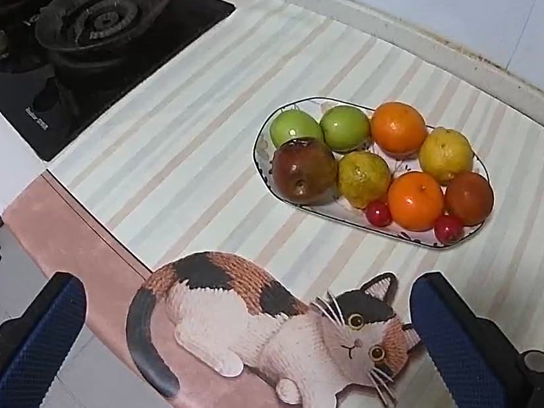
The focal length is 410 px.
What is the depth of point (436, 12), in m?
0.498
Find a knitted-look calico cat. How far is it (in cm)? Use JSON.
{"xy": [233, 316], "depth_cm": 37.4}
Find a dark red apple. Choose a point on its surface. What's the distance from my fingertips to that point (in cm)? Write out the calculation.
Where the fingertips would meet: pixel (245, 263), depth ≈ 13.1 cm
Dark red apple: pixel (303, 163), depth ≈ 38.3 cm
Ahead = object depth − fingertip depth = 38.3 − 13.1 = 25.2 cm
Right of the fingertips ≈ 5.5 cm
Down from the fingertips ≈ -2.9 cm
Distance = √(ahead² + right² + down²) = √(25.2² + 5.5² + (-2.9)²) = 26.0 cm
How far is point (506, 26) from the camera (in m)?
0.433
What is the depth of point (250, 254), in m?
0.411
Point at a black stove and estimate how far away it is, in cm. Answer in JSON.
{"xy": [56, 43], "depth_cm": 60.0}
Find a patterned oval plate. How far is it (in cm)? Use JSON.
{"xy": [340, 211], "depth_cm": 41.4}
